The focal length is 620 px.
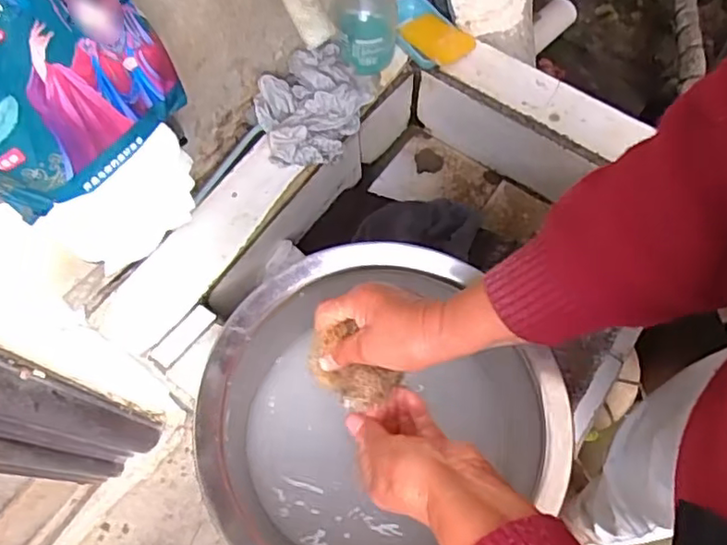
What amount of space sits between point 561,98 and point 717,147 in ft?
1.634

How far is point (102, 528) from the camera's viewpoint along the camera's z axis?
1114mm

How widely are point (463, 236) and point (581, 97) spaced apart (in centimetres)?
25.7

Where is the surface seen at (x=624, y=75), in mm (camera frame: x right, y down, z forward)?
(630, -477, 1472)

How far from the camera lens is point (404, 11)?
837mm

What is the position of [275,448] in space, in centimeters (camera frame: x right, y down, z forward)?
(-7.9, 15.8, 56.8)

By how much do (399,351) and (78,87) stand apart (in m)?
0.288

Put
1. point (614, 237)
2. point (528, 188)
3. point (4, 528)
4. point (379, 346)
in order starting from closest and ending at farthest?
1. point (614, 237)
2. point (379, 346)
3. point (528, 188)
4. point (4, 528)

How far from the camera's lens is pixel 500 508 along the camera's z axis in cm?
39.1

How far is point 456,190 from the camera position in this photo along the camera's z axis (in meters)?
0.884

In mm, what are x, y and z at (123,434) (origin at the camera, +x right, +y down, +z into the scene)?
(-359, 242, 948)

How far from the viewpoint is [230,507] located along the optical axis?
1.506ft

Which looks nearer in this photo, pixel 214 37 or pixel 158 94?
pixel 158 94

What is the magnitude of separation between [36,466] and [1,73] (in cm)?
61.5

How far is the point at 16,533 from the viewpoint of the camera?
97.1 centimetres

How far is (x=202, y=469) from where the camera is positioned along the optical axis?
0.466m

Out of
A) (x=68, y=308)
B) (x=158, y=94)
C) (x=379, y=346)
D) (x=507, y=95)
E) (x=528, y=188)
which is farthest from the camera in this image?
(x=528, y=188)

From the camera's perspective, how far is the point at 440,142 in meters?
0.906

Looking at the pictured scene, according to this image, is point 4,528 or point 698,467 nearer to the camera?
point 698,467

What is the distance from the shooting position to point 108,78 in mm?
386

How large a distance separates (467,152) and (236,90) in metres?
0.352

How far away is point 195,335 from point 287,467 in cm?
18.5
